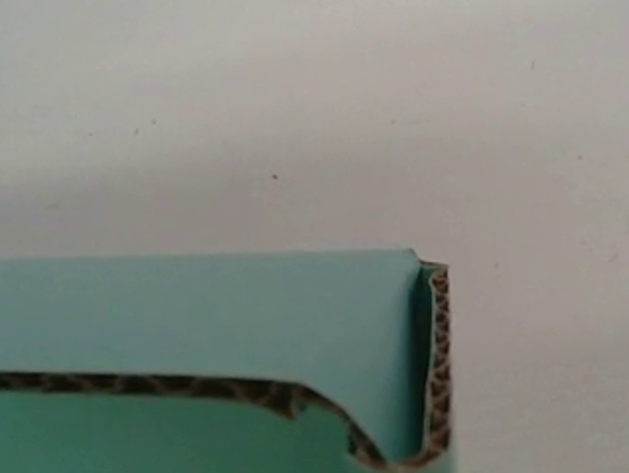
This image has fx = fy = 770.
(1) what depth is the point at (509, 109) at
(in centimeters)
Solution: 20.2 centimeters
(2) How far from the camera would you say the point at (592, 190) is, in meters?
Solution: 0.184 meters
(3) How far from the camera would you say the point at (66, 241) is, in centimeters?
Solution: 21.1 centimeters
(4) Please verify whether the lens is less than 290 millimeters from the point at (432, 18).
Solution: Yes
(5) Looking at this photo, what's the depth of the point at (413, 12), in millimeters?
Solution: 229 millimeters
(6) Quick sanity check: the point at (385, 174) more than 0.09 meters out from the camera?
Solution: Yes
